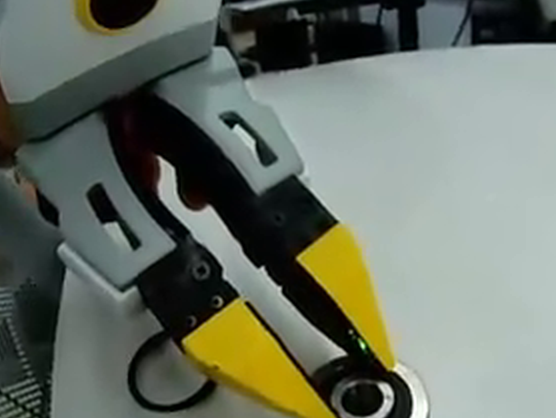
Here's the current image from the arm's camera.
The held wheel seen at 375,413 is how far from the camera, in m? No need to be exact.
0.11
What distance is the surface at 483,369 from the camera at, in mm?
138
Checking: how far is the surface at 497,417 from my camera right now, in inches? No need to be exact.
5
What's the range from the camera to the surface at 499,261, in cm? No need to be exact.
19
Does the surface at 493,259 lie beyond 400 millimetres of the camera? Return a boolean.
false
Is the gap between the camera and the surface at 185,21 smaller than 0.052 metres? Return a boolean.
false
